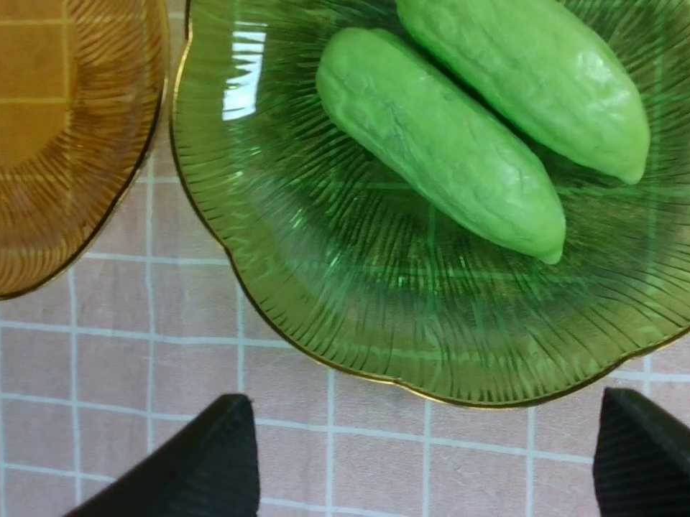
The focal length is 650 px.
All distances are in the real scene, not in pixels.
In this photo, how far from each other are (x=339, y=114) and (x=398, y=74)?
2.9cm

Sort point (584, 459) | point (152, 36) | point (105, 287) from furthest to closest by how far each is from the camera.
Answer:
point (105, 287) → point (152, 36) → point (584, 459)

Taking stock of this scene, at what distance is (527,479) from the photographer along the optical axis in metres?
0.29

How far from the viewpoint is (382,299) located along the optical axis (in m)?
0.30

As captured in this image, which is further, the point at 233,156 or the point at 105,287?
the point at 105,287

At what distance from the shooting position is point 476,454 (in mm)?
302

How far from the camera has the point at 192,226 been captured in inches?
13.13

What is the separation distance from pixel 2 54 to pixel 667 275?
344 millimetres

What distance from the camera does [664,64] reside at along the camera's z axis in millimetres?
267

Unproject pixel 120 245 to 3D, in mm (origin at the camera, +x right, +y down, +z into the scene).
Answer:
(-114, -6, 346)

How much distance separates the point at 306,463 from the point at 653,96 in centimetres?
23.5

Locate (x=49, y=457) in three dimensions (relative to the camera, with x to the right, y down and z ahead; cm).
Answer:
(-15.7, 10.7, 36.4)

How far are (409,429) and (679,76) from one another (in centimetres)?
19.8

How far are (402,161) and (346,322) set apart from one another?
0.261 ft

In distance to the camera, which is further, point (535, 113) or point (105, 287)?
point (105, 287)

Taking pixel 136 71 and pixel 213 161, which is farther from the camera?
pixel 136 71

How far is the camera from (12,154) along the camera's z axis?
1.184ft

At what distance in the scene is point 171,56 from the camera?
32.0cm

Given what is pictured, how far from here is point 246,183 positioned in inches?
11.90

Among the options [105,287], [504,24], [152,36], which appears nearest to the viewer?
[504,24]

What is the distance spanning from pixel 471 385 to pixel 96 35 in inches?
9.87

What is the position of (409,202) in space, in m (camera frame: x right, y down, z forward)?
(0.030, -0.026, 0.303)

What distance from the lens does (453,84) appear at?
263 millimetres
